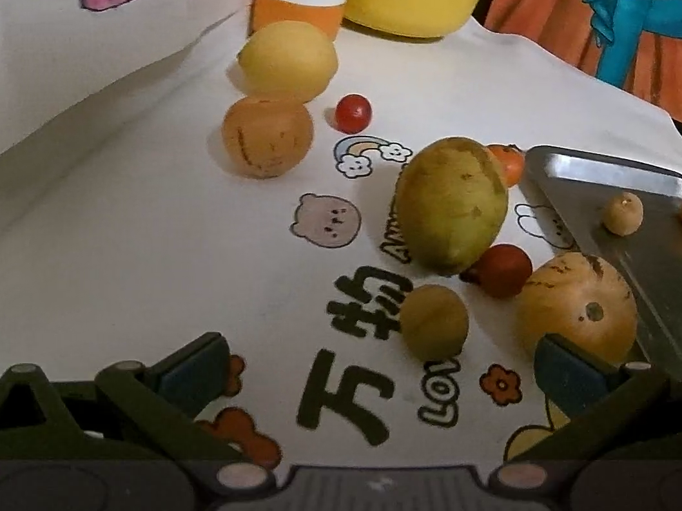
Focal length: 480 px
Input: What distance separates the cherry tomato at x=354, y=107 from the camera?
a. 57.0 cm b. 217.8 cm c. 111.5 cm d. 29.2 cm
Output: d
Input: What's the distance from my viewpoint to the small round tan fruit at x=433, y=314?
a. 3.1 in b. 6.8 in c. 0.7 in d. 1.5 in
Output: b
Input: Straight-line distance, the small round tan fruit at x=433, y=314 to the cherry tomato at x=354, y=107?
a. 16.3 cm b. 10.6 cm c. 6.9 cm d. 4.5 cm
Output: a
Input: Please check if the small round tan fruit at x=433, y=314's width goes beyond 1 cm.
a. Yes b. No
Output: a
